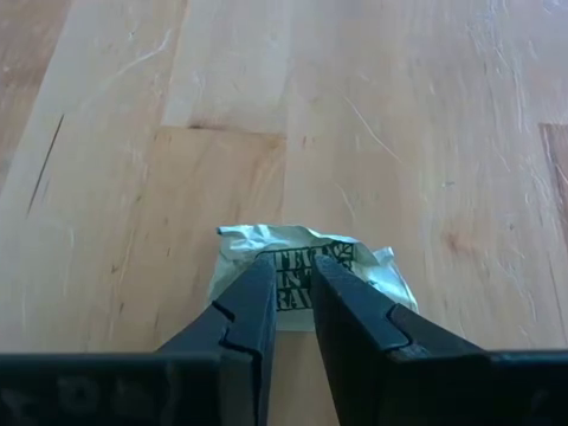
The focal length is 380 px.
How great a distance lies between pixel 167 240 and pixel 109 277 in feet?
0.061

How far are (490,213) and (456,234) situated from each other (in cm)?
1.4

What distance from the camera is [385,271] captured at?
4.26 inches

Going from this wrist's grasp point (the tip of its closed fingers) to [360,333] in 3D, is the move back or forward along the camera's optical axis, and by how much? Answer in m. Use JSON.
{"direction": "back", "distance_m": 0.037}

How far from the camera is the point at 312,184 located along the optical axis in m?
0.119

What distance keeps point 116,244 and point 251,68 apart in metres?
0.074

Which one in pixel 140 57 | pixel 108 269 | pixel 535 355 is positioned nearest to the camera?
pixel 535 355

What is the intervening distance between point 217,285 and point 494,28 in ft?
0.449

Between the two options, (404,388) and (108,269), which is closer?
(404,388)

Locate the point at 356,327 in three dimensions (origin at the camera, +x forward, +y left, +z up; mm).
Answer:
(74, -14, -22)

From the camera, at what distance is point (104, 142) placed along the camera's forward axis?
0.119 m

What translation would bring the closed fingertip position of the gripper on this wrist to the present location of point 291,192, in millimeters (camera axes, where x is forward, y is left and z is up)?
(8, 3, 24)

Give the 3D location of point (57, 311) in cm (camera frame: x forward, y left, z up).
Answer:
(10.1, 6.1, -2.7)

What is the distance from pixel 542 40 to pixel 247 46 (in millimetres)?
108

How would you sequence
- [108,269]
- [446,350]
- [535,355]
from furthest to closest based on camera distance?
[108,269] → [446,350] → [535,355]

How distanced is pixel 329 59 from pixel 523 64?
0.070 meters

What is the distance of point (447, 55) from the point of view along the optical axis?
0.459 feet

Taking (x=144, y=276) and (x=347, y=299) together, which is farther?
(x=144, y=276)

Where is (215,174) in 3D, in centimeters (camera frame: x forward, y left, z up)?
(11.8, 2.1, 1.2)

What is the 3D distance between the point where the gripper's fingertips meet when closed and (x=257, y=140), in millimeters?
45

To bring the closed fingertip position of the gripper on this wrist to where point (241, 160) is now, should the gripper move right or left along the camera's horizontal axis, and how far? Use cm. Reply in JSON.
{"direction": "left", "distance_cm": 1.8}

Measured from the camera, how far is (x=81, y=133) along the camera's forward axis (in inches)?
4.72

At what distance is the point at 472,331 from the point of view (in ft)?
0.349

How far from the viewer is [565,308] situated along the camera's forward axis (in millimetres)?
110

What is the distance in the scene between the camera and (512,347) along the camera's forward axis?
106mm

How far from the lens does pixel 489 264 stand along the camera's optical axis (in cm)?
11.3
